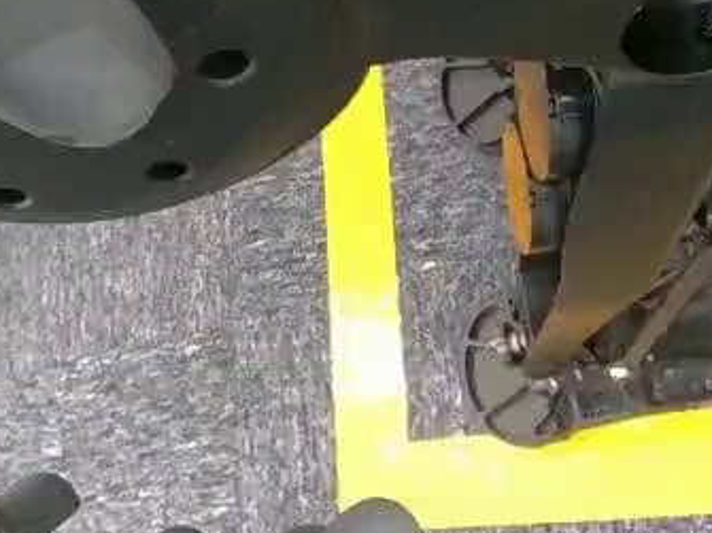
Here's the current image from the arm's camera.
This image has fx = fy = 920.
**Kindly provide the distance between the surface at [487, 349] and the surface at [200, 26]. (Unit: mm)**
506 millimeters

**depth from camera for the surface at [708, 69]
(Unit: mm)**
261 millimeters

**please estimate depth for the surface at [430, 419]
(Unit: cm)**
65.3 centimeters

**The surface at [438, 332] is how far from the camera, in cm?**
66.7 centimeters

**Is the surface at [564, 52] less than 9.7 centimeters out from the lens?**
no

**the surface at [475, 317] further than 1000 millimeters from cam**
no

